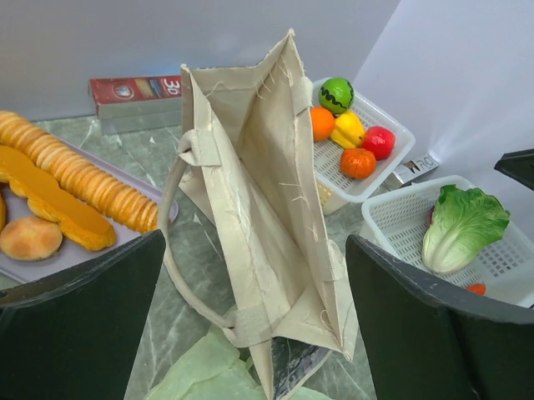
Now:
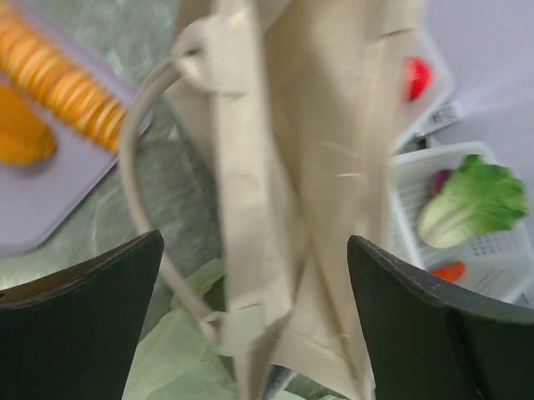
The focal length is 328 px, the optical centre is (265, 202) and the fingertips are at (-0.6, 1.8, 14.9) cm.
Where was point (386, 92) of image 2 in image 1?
[306, 144]
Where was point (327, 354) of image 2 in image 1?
[316, 329]
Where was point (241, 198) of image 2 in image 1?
[230, 227]
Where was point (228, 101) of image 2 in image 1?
[210, 171]
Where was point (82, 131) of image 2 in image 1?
[132, 226]
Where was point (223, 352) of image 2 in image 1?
[240, 343]
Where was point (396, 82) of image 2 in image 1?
[310, 135]
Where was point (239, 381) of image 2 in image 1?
[257, 370]
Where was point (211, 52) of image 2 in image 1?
[194, 146]
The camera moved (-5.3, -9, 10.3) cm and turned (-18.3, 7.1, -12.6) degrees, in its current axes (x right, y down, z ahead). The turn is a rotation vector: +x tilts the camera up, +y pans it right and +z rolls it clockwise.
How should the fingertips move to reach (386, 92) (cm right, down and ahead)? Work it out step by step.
In image 1: (306, 144)
Lens distortion: small
Without the rotation = (306, 144) rotated by (18.3, -7.1, 12.6) degrees = (293, 35)
Shift in x = 293 − 386 = -93 px
Pixels from centre = 293 − 265 = 28 px
Depth = (focal length × move right − pixels from centre × move ahead) / shift = (328 × (-5.3) − 28 × 10.3) / (-93) = (-1738.4 − 288.4) / (-93) = -2026.8 / (-93) = 21.8 cm
Right of the camera = (x − centre x) × depth / focal length = (386 − 265) × 21.8 / 328 = 8.0 cm
Down from the camera = (y − centre y) × depth / focal length = (92 − 202) × 21.8 / 328 = -7.3 cm
From the fingertips = (right, down, depth) − fingertips = (8.0, -7.3, 21.8) − (-0.6, 1.8, 14.9) = (8.6, -9.1, 6.9) cm
Between the fingers? no
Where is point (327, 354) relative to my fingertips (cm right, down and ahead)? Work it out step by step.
In image 1: (316, 329)
Lens distortion: small
Without the rotation = (316, 329) rotated by (18.3, -7.1, 12.6) degrees = (257, 222)
Shift in y = 222 − 354 = -132 px
Pixels from centre = 222 − 202 = 20 px
Depth = (focal length × move down − pixels from centre × move ahead) / shift = (328 × (-9) − 20 × 10.3) / (-132) = (-2952 − 206) / (-132) = -3158 / (-132) = 23.9 cm
Right of the camera = (x − centre x) × depth / focal length = (327 − 265) × 23.9 / 328 = 4.5 cm
Down from the camera = (y − centre y) × depth / focal length = (354 − 202) × 23.9 / 328 = 11.1 cm
From the fingertips = (right, down, depth) − fingertips = (4.5, 11.1, 23.9) − (-0.6, 1.8, 14.9) = (5.1, 9.3, 9.0) cm
Between the fingers? no
